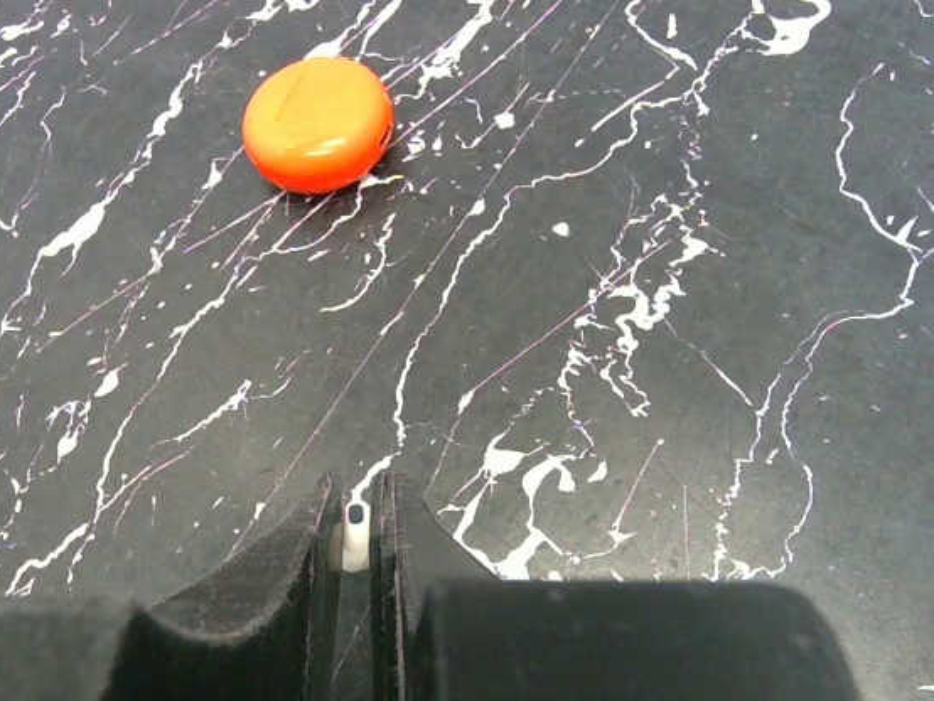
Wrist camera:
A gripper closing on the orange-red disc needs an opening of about 4.8 cm.
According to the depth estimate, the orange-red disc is 20.7 cm from the camera.
